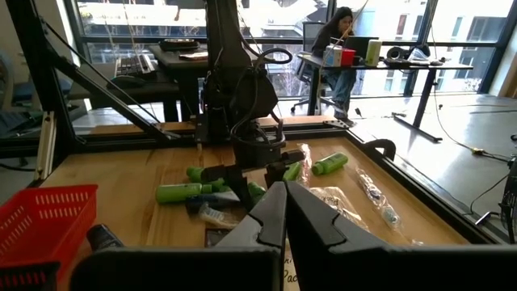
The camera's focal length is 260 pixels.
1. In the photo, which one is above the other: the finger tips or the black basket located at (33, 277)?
the finger tips
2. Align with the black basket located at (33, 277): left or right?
left
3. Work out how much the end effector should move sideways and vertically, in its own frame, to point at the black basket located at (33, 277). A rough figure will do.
left 0.27 metres, then down 0.18 metres
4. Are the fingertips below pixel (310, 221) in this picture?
no
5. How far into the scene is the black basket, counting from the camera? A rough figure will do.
0.29 metres
